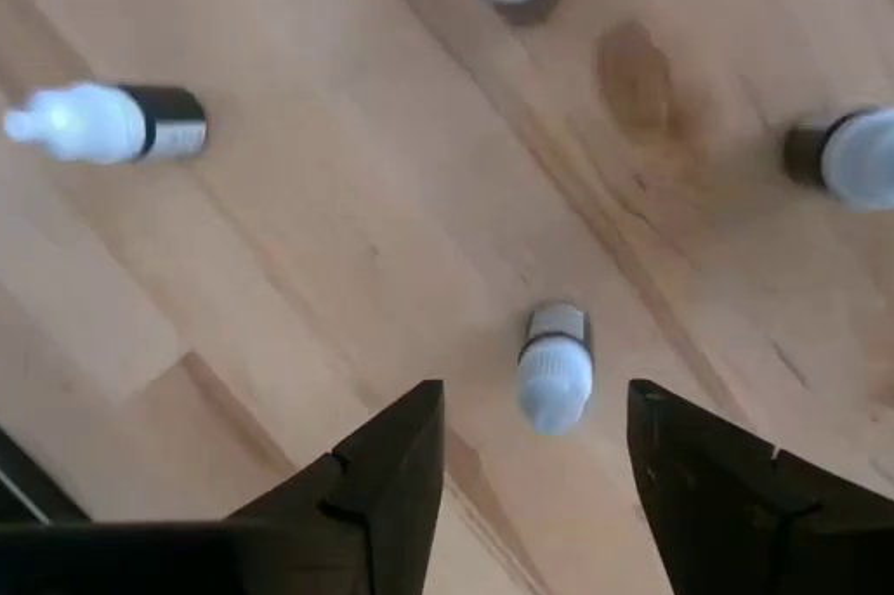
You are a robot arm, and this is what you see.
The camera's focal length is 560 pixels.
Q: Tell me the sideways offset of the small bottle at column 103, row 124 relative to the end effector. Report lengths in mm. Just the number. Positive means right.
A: -97
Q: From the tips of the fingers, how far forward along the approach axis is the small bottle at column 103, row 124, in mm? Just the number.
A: 36
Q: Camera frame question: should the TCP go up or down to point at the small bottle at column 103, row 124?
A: up
